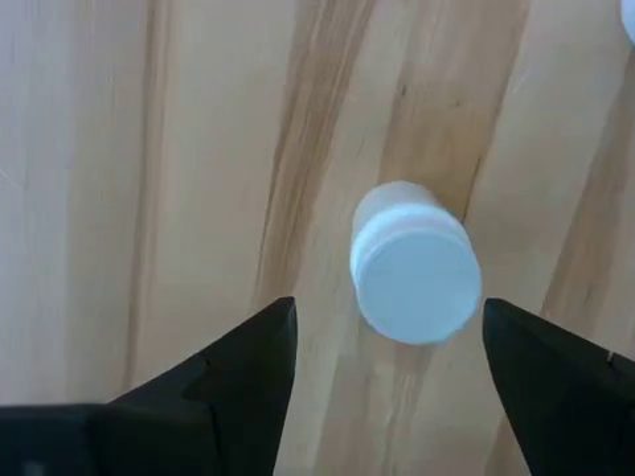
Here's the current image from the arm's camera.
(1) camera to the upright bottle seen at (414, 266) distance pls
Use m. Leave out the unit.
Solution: 0.128
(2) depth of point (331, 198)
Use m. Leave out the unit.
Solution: 0.193
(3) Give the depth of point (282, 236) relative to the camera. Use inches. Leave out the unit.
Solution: 7.8
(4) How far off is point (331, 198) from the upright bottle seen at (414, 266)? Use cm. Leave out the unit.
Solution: 7.4
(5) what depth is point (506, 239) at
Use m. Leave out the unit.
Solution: 0.193
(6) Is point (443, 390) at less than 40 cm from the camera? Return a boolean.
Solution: True
